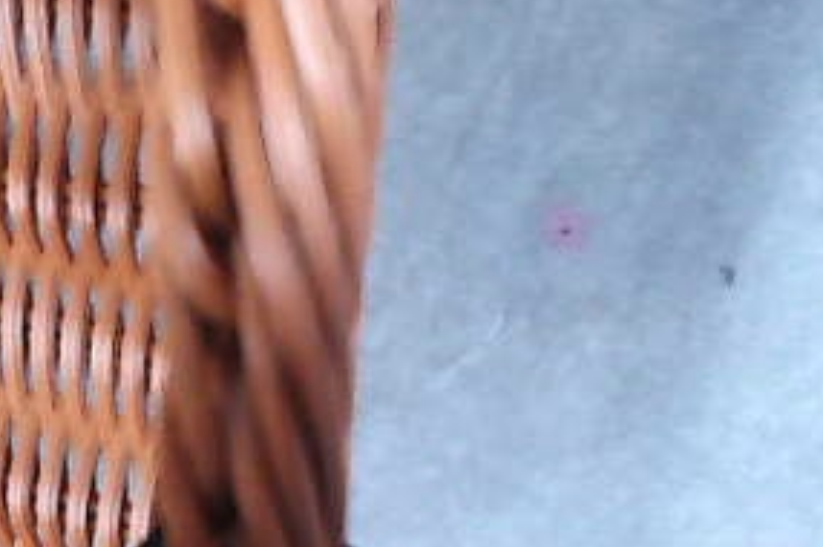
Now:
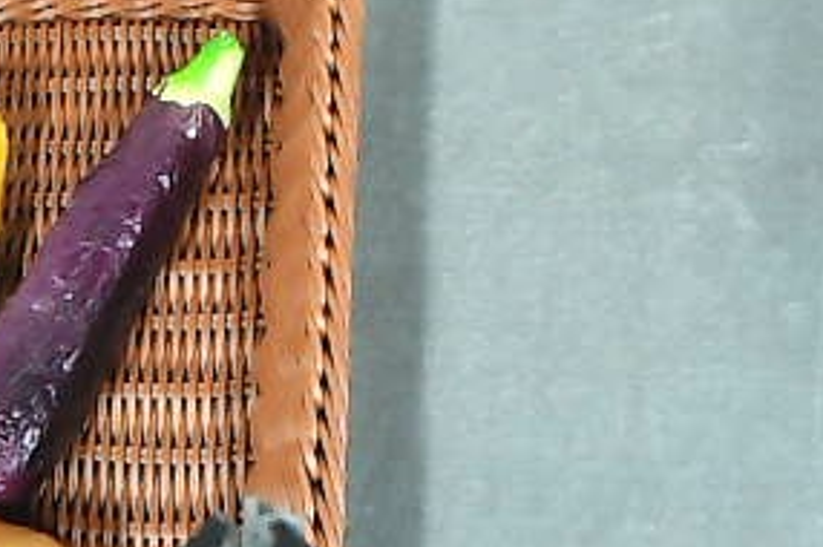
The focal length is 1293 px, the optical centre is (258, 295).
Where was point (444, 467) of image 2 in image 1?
[774, 149]
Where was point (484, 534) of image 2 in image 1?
[810, 250]
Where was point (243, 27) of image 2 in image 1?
out of view
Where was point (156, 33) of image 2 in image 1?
out of view
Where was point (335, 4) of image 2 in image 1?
out of view
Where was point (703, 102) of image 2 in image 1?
out of view
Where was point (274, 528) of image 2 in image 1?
on the gripper
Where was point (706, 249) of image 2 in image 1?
out of view
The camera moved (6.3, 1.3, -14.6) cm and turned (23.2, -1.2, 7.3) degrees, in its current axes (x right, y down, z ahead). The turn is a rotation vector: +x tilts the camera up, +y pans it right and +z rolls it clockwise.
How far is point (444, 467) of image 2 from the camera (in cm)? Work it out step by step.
Same point in image 1: (774, 149)
Lens distortion: small
Corrected for the turn = (774, 149) rotated by (-23.2, 1.2, -7.3) degrees = (831, 613)
Shift in x = 831 − 444 = 387 px
Pixels from centre = 831 − 258 = 573 px
Depth = (focal length × move right − pixels from centre × move ahead) ÷ shift = (1293 × 6.3 − 573 × (-14.6)) ÷ 387 = (8145.9 − (-8365.8)) ÷ 387 = 16511.7 ÷ 387 = 42.7 cm
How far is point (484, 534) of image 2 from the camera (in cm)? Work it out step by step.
Same point in image 1: (810, 250)
Lens distortion: small
Corrected for the turn = (810, 250) rotated by (-23.2, 1.2, -7.3) degrees = (901, 717)
Shift in x = 901 − 484 = 417 px
Pixels from centre = 901 − 258 = 643 px
Depth = (focal length × move right − pixels from centre × move ahead) ÷ shift = (1293 × 6.3 − 643 × (-14.6)) ÷ 417 = (8145.9 − (-9387.8)) ÷ 417 = 17533.7 ÷ 417 = 42.0 cm
